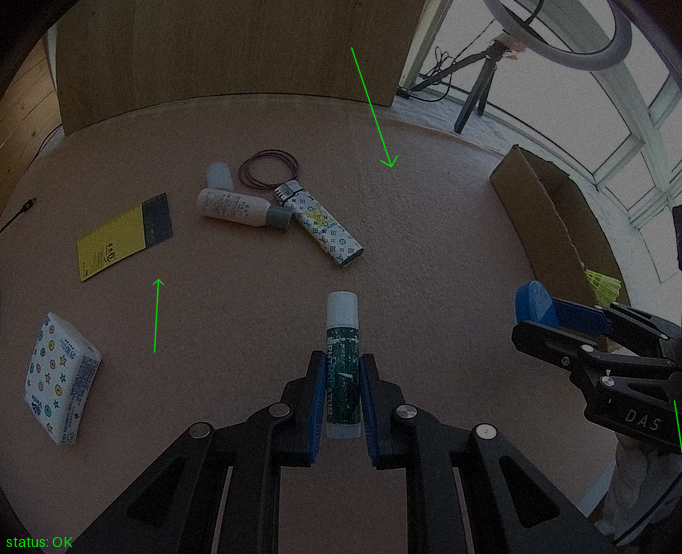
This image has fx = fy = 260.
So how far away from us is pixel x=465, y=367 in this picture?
6.7 inches.

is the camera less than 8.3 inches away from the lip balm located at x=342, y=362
yes

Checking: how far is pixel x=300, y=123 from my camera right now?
I'd estimate 9.6 inches.

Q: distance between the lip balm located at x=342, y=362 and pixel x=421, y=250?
Somewhere around 5.1 inches.

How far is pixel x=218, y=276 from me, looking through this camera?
I'd say 6.2 inches.

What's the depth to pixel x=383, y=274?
About 7.3 inches from the camera.

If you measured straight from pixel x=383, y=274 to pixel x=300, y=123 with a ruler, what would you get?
Somewhere around 7.8 inches.

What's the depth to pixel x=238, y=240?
Pixel x=238, y=240 sits about 6.8 inches away.

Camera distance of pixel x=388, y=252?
Approximately 7.7 inches.

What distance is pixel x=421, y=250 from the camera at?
8.0 inches, roughly.

